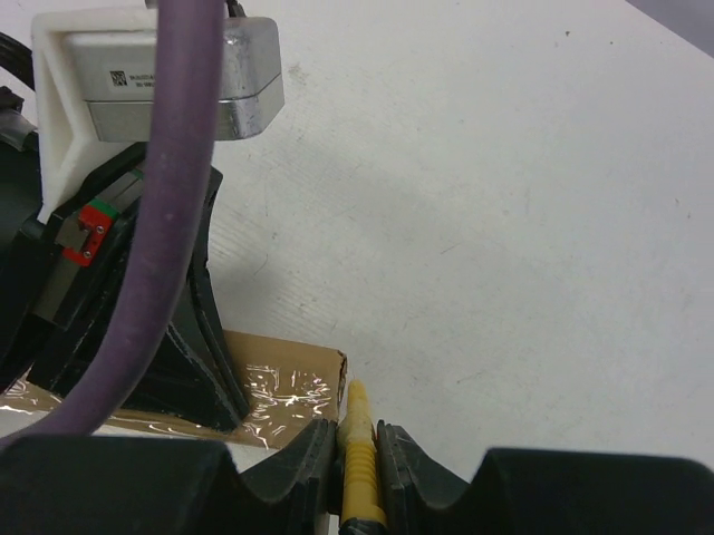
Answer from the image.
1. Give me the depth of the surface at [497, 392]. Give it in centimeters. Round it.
Depth: 33 centimeters.
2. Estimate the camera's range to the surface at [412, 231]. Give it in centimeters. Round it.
Maybe 32 centimeters.
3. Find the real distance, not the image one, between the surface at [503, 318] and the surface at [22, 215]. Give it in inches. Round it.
Roughly 12 inches in a straight line.
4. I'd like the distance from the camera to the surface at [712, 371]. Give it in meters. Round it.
The depth is 0.37 meters.
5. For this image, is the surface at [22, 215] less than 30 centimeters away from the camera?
Yes.
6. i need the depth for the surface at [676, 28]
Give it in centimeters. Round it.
Looks like 38 centimeters.
